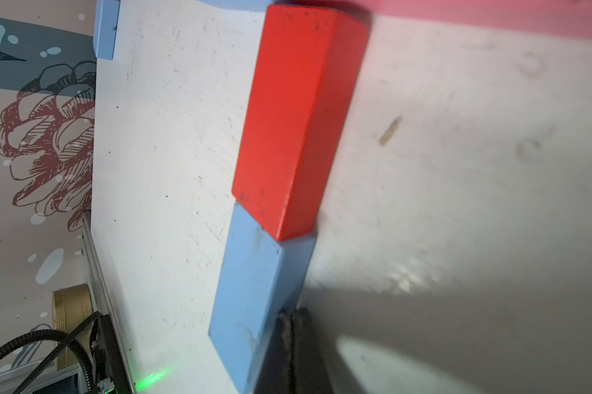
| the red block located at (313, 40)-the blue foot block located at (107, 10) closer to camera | The red block |
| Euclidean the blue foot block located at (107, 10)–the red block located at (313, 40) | 0.30 meters |
